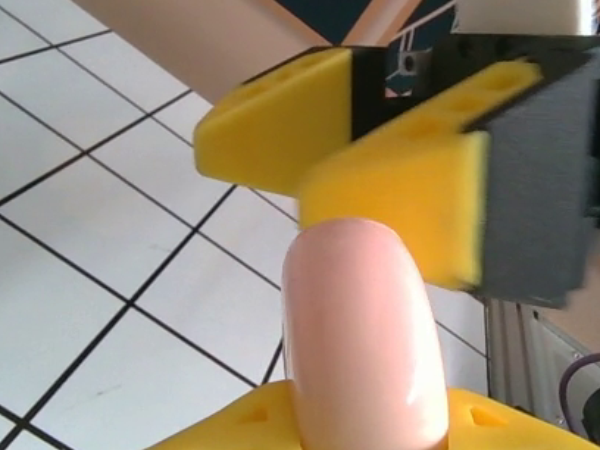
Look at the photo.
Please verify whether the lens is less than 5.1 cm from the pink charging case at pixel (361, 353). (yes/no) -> no
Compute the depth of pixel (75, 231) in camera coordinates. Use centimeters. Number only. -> 39.5
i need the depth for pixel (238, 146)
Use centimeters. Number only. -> 18.1
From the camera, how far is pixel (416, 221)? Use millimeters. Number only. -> 116
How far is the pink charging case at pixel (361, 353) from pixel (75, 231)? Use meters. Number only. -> 0.358
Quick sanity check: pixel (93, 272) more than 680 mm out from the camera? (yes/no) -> no
